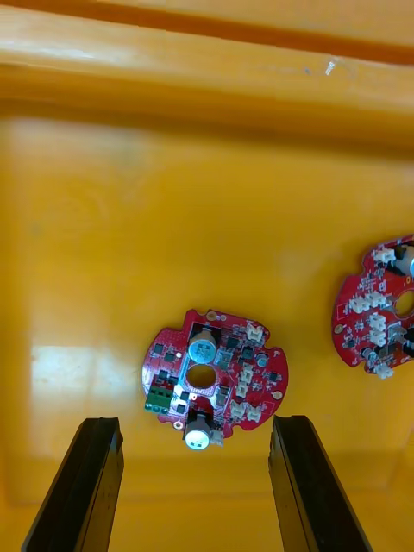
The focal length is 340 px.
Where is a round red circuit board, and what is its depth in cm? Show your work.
Location: (215, 372)
Opposite edges: (145, 356), (284, 392)
Apparent span = √((284 − 145)² + (392 − 356)²) = 144 px
Physical span ≈ 9.1 cm
Depth = focal length × physical span ÷ apparent span = 340 × 9.1 ÷ 144 = 21.5 cm
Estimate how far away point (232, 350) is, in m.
0.206
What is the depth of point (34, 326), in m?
0.198
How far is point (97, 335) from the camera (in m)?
0.204
